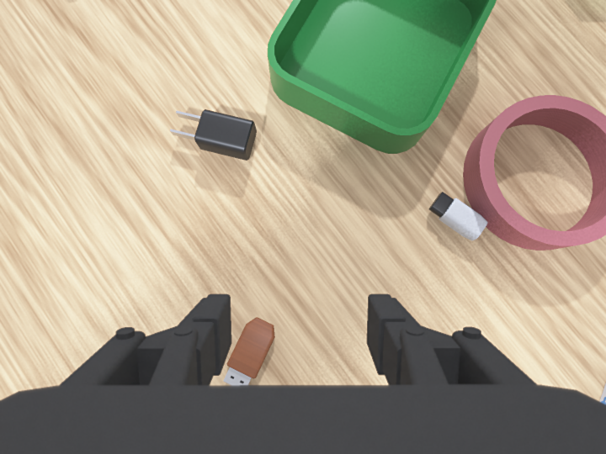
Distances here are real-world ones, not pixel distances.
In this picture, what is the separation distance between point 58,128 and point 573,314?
349 millimetres

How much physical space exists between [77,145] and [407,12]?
24.0 cm

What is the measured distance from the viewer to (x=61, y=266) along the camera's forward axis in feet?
0.808

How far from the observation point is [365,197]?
0.255 meters

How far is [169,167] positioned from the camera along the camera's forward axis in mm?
257

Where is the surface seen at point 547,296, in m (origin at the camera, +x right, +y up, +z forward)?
(0.152, -0.043, 0.246)

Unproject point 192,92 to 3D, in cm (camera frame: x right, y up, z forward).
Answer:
(-7.4, 9.0, 26.6)

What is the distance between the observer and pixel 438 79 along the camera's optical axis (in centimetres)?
26.6

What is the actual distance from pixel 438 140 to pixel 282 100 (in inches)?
4.22

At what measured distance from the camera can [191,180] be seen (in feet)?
0.841

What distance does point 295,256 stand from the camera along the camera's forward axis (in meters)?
0.249

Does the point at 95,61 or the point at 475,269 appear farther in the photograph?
the point at 95,61

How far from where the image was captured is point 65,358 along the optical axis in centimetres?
23.7

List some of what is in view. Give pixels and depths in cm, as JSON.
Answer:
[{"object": "tray", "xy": [374, 63], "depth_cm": 26.8}, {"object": "plug", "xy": [250, 352], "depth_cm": 23.1}, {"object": "charger", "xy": [221, 134], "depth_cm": 24.1}]

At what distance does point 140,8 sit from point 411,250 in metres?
0.248

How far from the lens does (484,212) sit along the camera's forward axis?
243 mm

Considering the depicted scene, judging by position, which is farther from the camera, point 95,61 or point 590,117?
point 95,61
